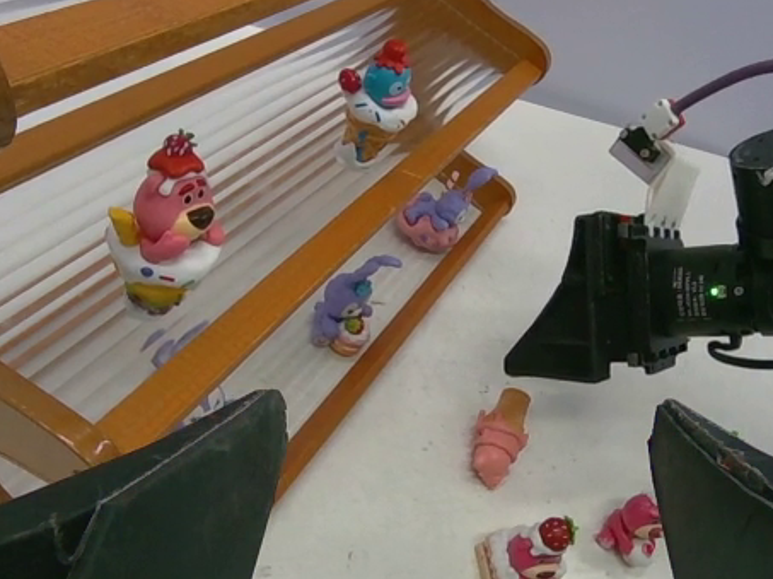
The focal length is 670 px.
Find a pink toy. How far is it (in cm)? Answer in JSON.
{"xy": [630, 532], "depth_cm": 49.1}
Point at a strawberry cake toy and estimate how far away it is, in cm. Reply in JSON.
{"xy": [162, 245], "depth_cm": 24.7}
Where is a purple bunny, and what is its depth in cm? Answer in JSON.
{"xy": [348, 291], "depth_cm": 47.0}
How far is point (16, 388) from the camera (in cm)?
22.6
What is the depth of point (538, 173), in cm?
77.7
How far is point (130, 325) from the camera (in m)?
0.27
